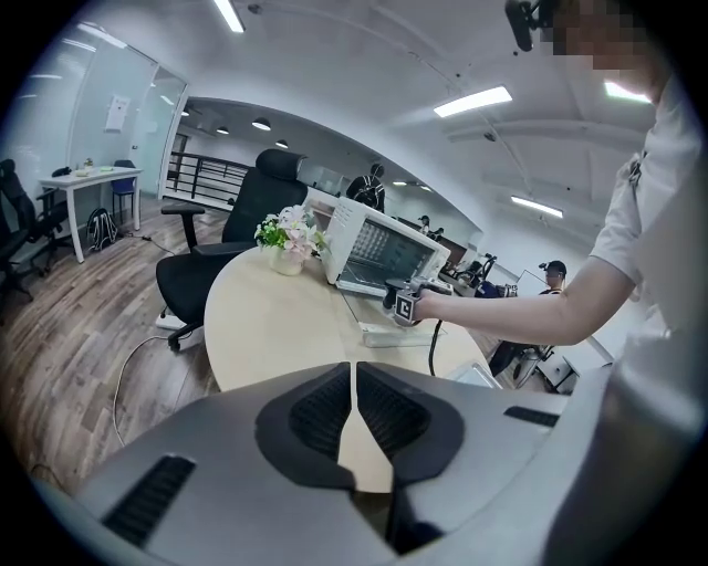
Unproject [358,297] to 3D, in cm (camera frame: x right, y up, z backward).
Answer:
(1.3, -5.1, -56.6)

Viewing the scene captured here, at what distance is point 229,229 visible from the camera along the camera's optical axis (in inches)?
33.34

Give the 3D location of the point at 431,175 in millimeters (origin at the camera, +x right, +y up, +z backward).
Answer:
(1922, 2716, -3529)

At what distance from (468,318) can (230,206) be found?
4.314m

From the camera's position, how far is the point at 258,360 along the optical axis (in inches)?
9.45

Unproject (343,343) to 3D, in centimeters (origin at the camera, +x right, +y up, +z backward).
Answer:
(-2.7, -13.6, -36.2)

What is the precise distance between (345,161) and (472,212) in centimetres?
401.6

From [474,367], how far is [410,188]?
510.7 centimetres

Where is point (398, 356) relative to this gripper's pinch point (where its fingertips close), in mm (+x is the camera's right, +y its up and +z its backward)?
(103, -134, -286)

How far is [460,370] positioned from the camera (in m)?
0.417

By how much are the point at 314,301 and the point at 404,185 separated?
198.39 inches

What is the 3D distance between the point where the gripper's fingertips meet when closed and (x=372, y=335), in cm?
26.7

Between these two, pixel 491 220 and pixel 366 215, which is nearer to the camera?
pixel 366 215

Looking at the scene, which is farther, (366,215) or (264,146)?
(264,146)

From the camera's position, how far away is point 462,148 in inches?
119.35

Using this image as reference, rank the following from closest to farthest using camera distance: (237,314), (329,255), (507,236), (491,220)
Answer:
(237,314), (329,255), (507,236), (491,220)

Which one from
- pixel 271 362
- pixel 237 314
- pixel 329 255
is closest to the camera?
pixel 271 362

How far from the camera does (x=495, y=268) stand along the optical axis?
4.141 metres

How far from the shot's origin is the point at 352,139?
2.850 m

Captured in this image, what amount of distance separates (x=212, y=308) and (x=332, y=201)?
10.738 ft

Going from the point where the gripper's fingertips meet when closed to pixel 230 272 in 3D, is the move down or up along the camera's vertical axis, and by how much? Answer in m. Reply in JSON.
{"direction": "up", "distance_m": 0.082}

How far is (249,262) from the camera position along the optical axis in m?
0.461

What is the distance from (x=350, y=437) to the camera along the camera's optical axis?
19.5 cm

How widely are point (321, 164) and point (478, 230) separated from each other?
5282 millimetres

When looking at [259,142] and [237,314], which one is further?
[259,142]

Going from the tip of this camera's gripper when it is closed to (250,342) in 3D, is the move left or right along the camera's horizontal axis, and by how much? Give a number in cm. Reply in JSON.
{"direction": "left", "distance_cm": 19.6}

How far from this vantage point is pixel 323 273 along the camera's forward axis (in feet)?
1.985
